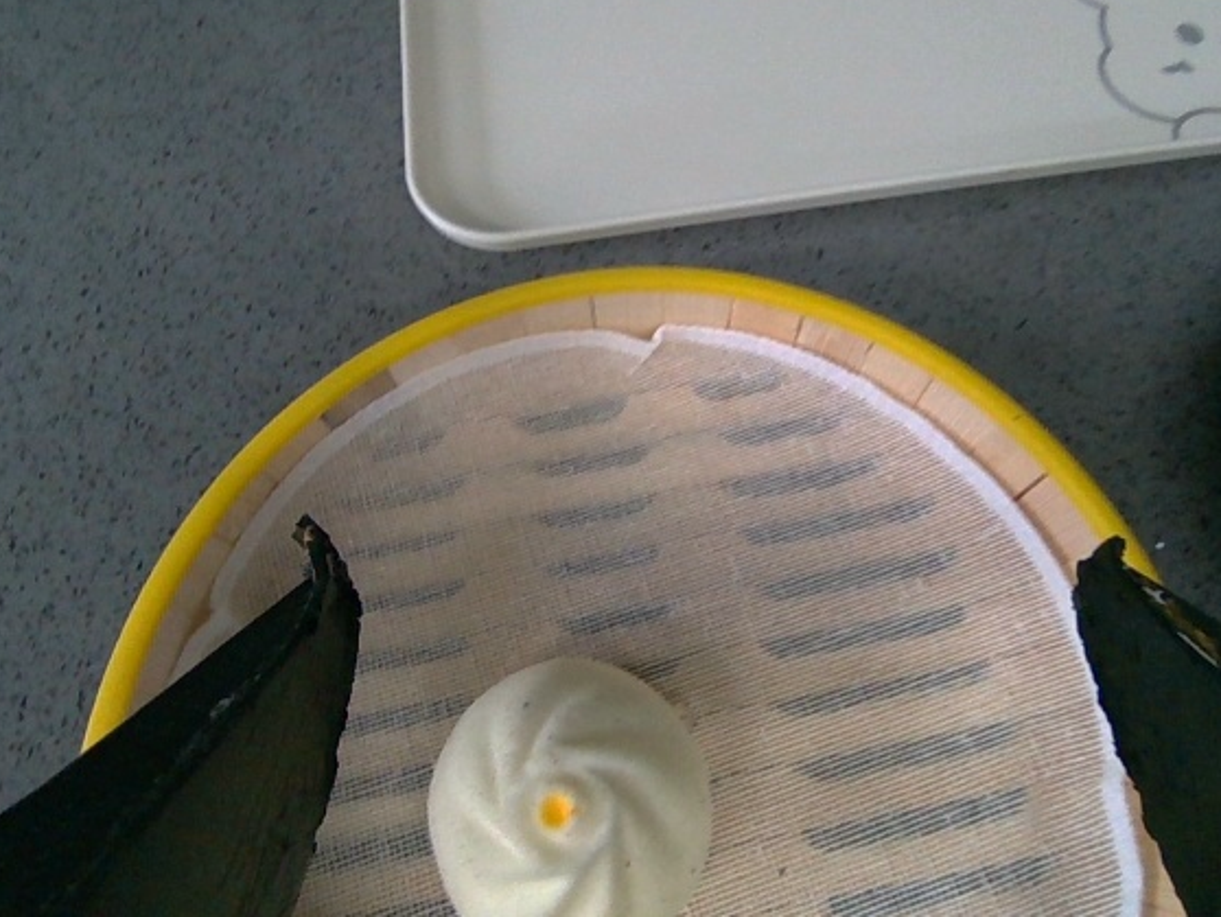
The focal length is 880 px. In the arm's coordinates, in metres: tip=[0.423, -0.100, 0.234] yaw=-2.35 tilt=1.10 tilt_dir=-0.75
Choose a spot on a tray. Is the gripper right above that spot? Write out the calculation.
Tray: pixel (653, 73)
Spot straight below the gripper: (686, 756)
Offset right in the picture ≈ -0.006 m
Offset up in the picture ≈ 0.247 m
Picture right, in the arm's axes = (cos(yaw), sin(yaw)) = (cos(-2.35), sin(-2.35)) = (-0.703, -0.711)
Picture up, in the arm's axes = (-sin(yaw), cos(yaw)) = (0.711, -0.703)
Move = offset right × picture right + offset up × picture up = -0.006 × (-0.703, -0.711) + 0.247 × (0.711, -0.703) = (0.180, -0.169) m
New position = tip + move = (0.423, -0.100) + (0.180, -0.169) = (0.603, -0.269) m
Distance to move = √(0.180² + (-0.169)²) = 0.247 m
Lined up (within 0.02 m)? 0.247 ≥ 0.02, so no
